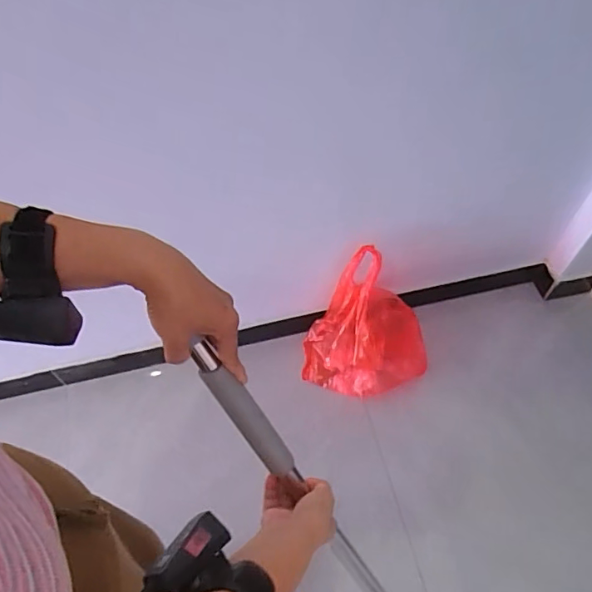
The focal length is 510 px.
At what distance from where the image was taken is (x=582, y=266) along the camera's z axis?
4.635ft

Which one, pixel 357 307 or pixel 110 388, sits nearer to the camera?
pixel 357 307

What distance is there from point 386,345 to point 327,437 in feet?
0.951

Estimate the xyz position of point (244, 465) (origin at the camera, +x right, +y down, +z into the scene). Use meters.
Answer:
(-0.131, 0.427, 1.264)

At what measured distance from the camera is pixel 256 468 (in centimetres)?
126.0

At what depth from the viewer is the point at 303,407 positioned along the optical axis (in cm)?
138.2

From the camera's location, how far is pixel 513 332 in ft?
4.768

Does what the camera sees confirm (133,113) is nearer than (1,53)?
No

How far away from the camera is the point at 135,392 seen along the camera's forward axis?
1370 mm

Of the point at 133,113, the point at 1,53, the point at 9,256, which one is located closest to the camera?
the point at 9,256

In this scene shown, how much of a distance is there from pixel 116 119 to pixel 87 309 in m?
0.512

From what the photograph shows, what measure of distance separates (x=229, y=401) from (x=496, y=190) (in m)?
1.044

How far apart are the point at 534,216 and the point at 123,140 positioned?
99.3cm

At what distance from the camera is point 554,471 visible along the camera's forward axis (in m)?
1.362

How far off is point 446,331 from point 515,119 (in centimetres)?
57.9

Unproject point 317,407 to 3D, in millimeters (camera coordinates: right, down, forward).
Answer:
(57, 304, 1375)

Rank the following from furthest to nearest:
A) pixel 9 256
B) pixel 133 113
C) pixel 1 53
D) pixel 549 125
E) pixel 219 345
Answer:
pixel 549 125
pixel 133 113
pixel 1 53
pixel 219 345
pixel 9 256

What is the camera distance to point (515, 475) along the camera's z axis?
1.350 metres

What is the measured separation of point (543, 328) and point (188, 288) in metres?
1.291

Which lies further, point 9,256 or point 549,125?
point 549,125

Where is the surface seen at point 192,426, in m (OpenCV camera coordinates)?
(-0.272, 0.345, 1.322)

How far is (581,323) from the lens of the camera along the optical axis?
142.3 cm

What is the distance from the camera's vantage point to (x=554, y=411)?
4.527ft
